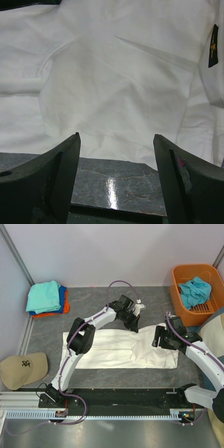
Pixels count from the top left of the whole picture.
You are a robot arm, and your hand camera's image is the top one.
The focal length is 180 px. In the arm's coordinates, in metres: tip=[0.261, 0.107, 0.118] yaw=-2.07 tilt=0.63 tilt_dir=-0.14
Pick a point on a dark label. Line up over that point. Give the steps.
Dark label: pixel (213, 46)
Going straight down, the gripper lands at: (137, 107)
Error right in the picture ≈ 0.084 m
Error up in the picture ≈ 0.074 m
Picture right, in the arm's axes = (cos(yaw), sin(yaw)) = (cos(-2.07), sin(-2.07)) = (-0.479, -0.878)
Picture up, in the arm's axes = (-sin(yaw), cos(yaw)) = (0.878, -0.479)
Move = error right · picture right + error up · picture up = 0.084 · (-0.479, -0.878) + 0.074 · (0.878, -0.479) = (0.025, -0.109) m
New position = tip + move = (0.261, 0.107) + (0.025, -0.109) = (0.286, -0.002) m
Length of the move = √(0.025² + (-0.109)²) = 0.112 m
Already lined up (within 0.02 m)? 0.112 ≥ 0.02, so no
